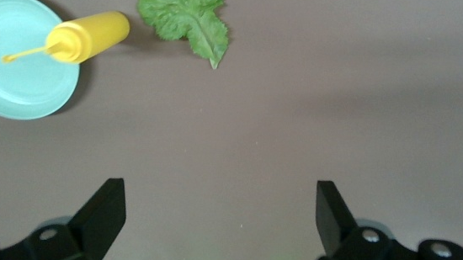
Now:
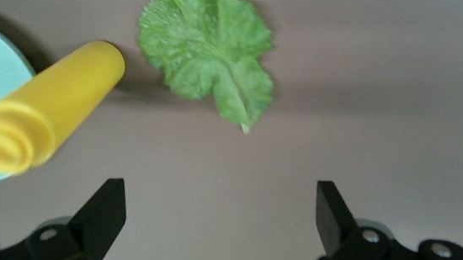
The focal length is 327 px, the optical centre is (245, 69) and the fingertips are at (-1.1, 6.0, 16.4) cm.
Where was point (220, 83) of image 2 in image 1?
[192, 30]
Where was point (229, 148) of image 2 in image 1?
[204, 82]
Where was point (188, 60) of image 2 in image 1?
[170, 17]
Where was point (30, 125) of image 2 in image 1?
[81, 34]
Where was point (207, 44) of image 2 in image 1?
[182, 5]
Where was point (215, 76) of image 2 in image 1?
[188, 25]
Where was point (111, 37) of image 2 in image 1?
[120, 7]
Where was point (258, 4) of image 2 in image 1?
out of view
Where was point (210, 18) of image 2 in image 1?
out of view
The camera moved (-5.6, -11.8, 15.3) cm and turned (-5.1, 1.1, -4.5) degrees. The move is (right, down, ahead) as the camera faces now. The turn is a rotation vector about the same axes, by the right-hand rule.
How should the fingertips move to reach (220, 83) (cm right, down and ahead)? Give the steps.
Same point in image 1: (192, 30)
Lens distortion: small
Corrected for the turn = (192, 30) rotated by (5.1, -1.1, 4.5) degrees = (189, -4)
Disparity in y = -4 - 83 = -87 px
Pixels from centre = -4 - 69 = -73 px
Depth = (focal length * move down - pixels from centre * move ahead) / disparity = (327 * (-11.8) - (-73) * 15.3) / (-87) = (-3858.6 - (-1116.9)) / (-87) = -2741.7 / (-87) = 31.5 cm
Right of the camera = (x - centre x) * depth / focal length = (220 - 245) * 31.5 / 327 = -2.4 cm
Down from the camera = (y - centre y) * depth / focal length = (83 - 69) * 31.5 / 327 = 1.3 cm
From the fingertips = (right, down, depth) - fingertips = (-2.4, 1.3, 31.5) - (-1.1, 6.0, 16.4) = (-1.3, -4.7, 15.1) cm
Between the fingers? no
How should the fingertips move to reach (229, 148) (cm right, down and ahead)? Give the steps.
Same point in image 1: (204, 82)
Lens distortion: small
Corrected for the turn = (204, 82) rotated by (5.1, -1.1, 4.5) degrees = (198, 49)
Disparity in y = 49 - 148 = -99 px
Pixels from centre = 49 - 69 = -20 px
Depth = (focal length * move down - pixels from centre * move ahead) / disparity = (327 * (-11.8) - (-20) * 15.3) / (-99) = (-3858.6 - (-306)) / (-99) = -3552.6 / (-99) = 35.9 cm
Right of the camera = (x - centre x) * depth / focal length = (229 - 245) * 35.9 / 327 = -1.8 cm
Down from the camera = (y - centre y) * depth / focal length = (148 - 69) * 35.9 / 327 = 8.7 cm
From the fingertips = (right, down, depth) - fingertips = (-1.8, 8.7, 35.9) - (-1.1, 6.0, 16.4) = (-0.7, 2.7, 19.5) cm
Between the fingers? no
